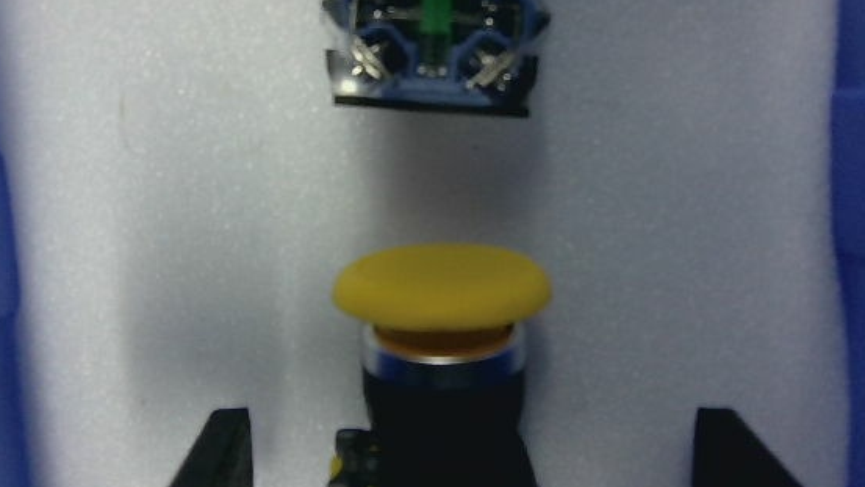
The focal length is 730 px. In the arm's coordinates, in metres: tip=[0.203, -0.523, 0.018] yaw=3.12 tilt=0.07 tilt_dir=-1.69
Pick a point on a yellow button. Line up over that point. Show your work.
Yellow button: at (441, 285)
Where the gripper would land: (479, 423)
Error right in the image: about -0.009 m
Error up in the image: about 0.037 m
Image right, in the arm's axes = (cos(yaw), sin(yaw)) = (cos(3.12), sin(3.12)) = (-1.000, 0.022)
Image up, in the arm's axes = (-sin(yaw), cos(yaw)) = (-0.022, -1.000)
Move = error right * image right + error up * image up = -0.009 * (-1.000, 0.022) + 0.037 * (-0.022, -1.000) = (0.008, -0.037) m
Goal = tip + move = (0.203, -0.523) + (0.008, -0.037) = (0.211, -0.560) m
Distance to move = sqrt(0.008^2 + (-0.037)^2) = 0.038 m
Lined up before the move (within 0.02 m)? 0.038 >= 0.02, so no
